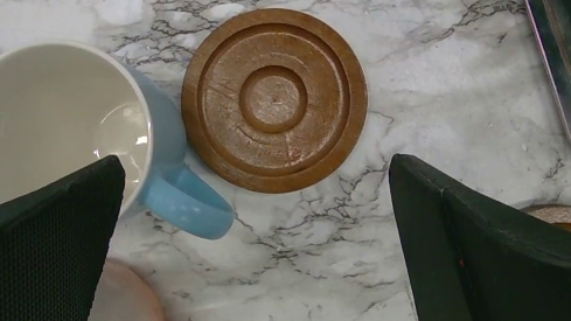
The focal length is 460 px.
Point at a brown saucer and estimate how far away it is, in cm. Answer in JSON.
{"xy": [276, 97], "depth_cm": 27.4}
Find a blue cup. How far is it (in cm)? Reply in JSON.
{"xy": [53, 107], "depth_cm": 23.1}
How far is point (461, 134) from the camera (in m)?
0.273
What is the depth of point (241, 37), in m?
0.275
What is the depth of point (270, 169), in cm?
26.8
